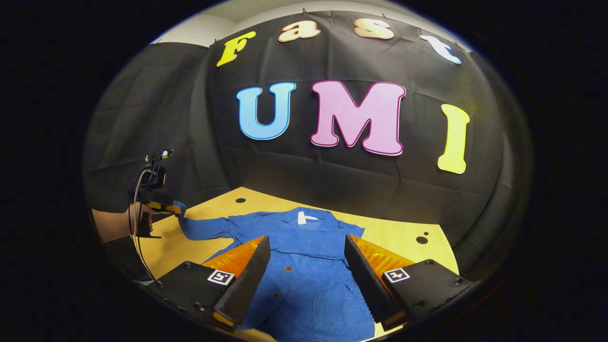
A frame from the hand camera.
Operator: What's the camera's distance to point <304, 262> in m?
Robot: 0.354 meters
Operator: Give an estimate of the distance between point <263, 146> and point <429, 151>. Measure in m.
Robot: 0.741 meters
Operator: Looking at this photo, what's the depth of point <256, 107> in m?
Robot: 0.662 meters
